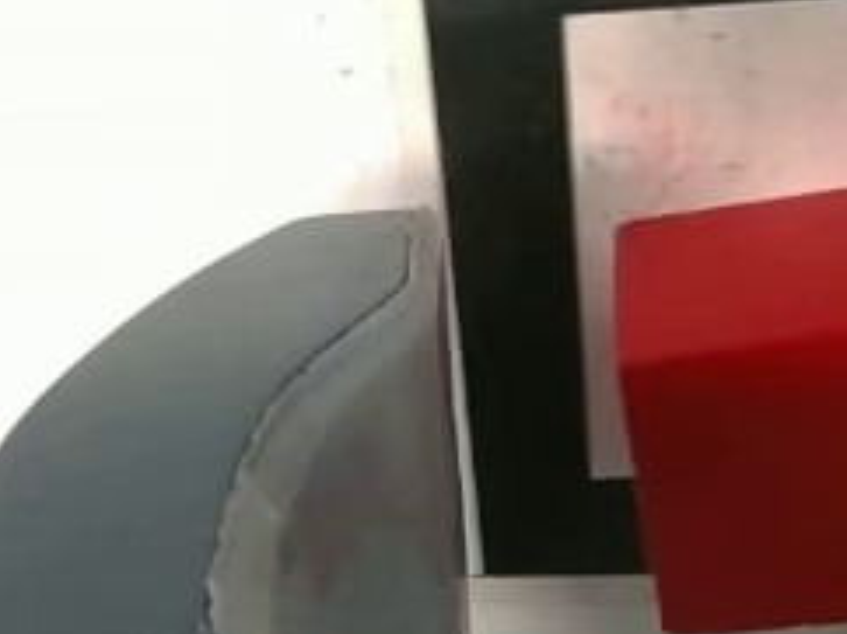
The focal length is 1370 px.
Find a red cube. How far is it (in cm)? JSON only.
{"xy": [799, 334], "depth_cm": 14.9}
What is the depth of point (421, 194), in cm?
18.9
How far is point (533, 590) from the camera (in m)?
0.218
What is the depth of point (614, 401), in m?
0.200
